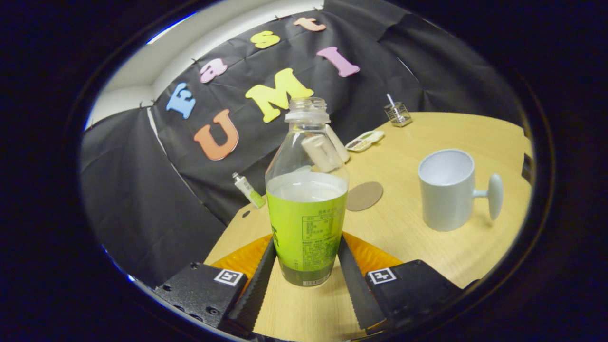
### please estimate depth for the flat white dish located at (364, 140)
The camera is separated from the flat white dish located at (364, 140) by 616 millimetres.

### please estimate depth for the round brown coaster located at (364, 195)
The camera is separated from the round brown coaster located at (364, 195) by 321 millimetres.

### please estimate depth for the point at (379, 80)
The camera is separated from the point at (379, 80) by 665 millimetres.

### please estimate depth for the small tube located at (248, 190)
The camera is separated from the small tube located at (248, 190) by 623 millimetres.

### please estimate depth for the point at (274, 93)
The camera is separated from the point at (274, 93) by 715 millimetres.

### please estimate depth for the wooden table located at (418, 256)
The camera is separated from the wooden table located at (418, 256) by 123 millimetres.

